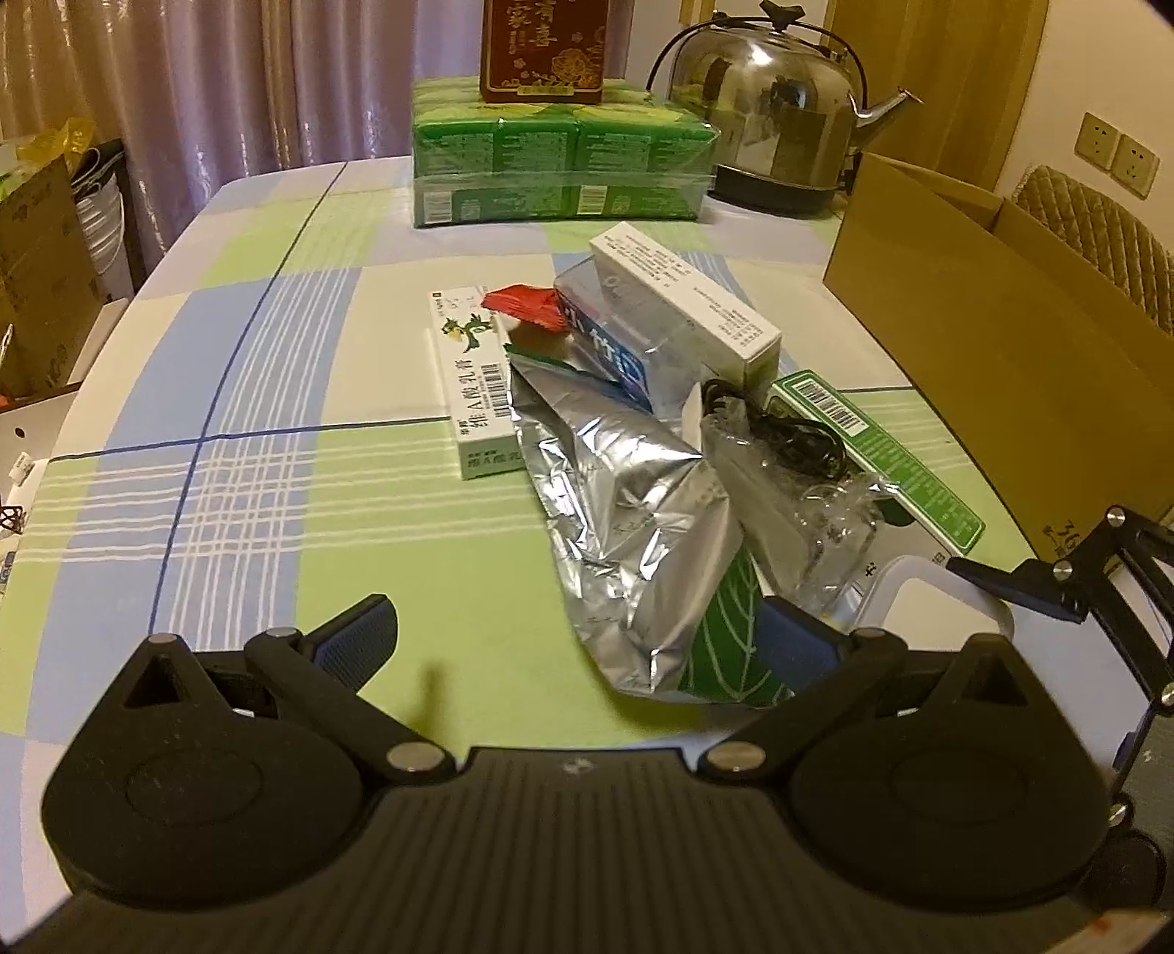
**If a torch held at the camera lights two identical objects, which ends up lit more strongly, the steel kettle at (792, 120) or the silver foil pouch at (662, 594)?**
The silver foil pouch.

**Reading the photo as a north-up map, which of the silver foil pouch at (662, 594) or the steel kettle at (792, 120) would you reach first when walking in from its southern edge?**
The silver foil pouch.

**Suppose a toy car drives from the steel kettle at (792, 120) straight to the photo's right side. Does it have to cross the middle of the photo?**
No.

